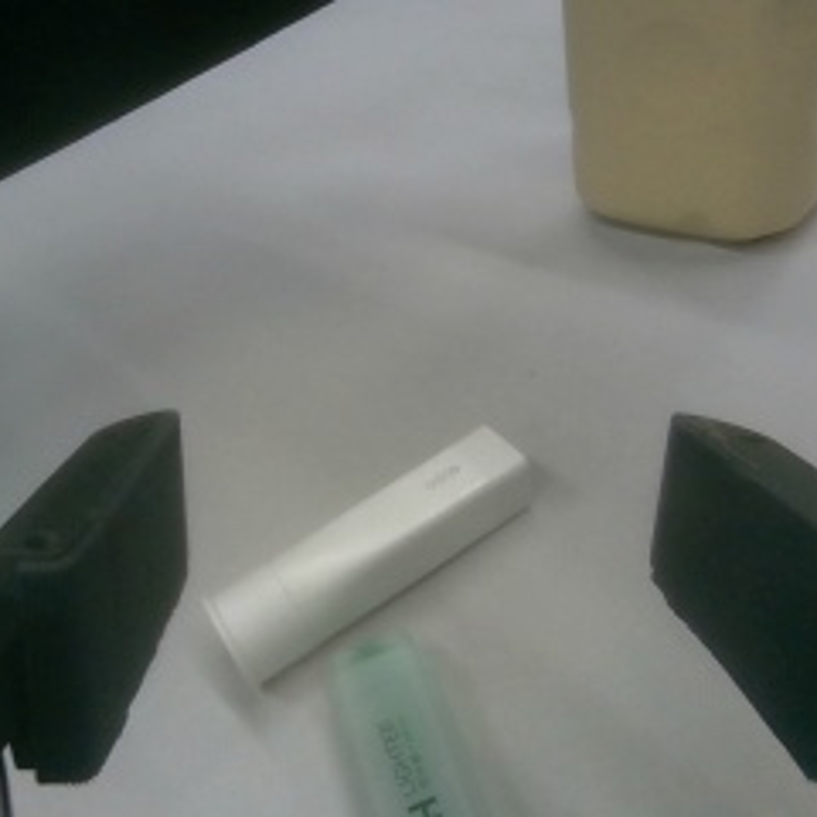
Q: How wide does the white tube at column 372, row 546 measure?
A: around 2.5 centimetres
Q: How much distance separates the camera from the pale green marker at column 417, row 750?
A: around 15.0 centimetres
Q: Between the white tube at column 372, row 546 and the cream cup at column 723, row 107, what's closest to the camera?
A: the white tube
